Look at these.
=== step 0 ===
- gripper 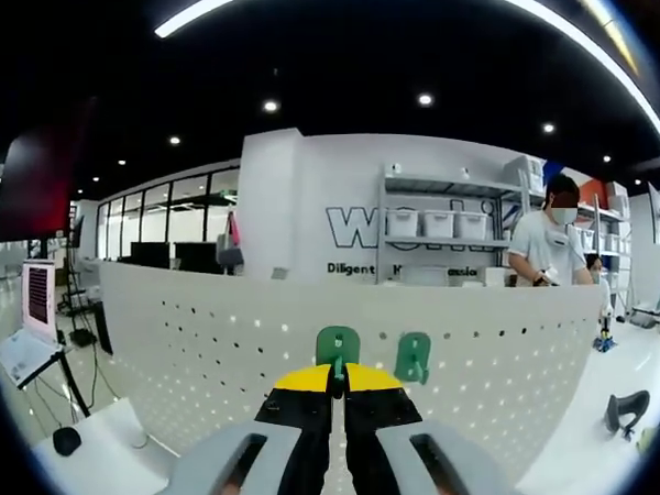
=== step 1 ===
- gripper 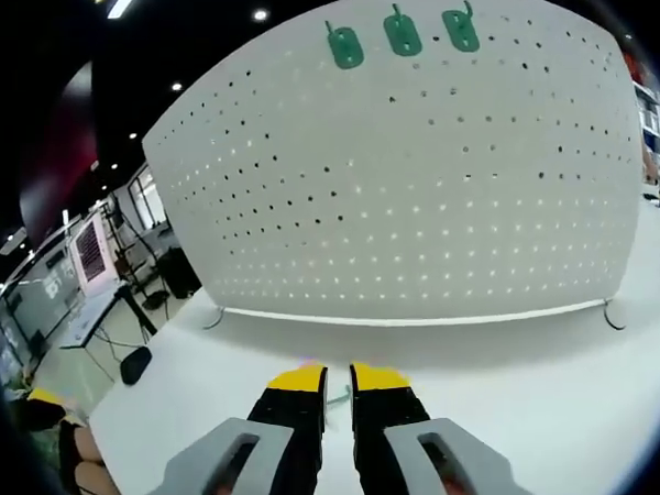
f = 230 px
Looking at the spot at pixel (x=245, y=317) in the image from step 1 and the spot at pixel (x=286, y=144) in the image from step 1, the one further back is the spot at pixel (x=245, y=317) in the image from step 1.
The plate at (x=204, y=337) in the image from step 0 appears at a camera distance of 0.6 ft.
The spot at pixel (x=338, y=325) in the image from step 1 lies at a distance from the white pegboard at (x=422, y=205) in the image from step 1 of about 0.7 ft.
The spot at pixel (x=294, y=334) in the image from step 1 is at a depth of 1.0 ft.
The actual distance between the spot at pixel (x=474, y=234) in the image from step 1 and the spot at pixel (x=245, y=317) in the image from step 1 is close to 1.2 ft.
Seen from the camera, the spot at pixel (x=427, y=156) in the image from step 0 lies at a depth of 8.1 ft.
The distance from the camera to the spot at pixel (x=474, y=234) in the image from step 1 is 0.6 ft.
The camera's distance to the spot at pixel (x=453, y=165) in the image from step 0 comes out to 7.9 ft.
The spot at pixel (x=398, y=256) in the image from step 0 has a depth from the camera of 8.0 ft.
